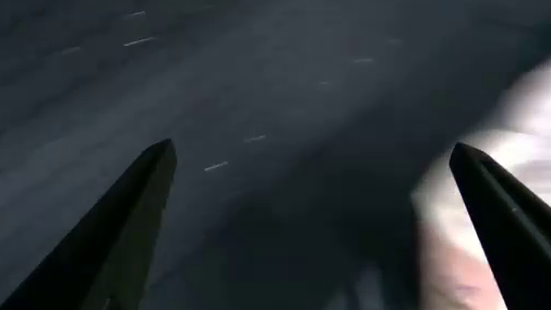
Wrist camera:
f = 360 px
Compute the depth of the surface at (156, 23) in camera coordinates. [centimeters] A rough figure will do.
32 cm
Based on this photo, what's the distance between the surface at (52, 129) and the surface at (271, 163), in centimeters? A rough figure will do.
23 cm
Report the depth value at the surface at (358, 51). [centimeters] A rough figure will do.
47 cm
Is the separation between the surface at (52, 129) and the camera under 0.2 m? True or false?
False
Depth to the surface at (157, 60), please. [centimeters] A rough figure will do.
33 cm
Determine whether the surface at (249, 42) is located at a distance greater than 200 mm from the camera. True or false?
True
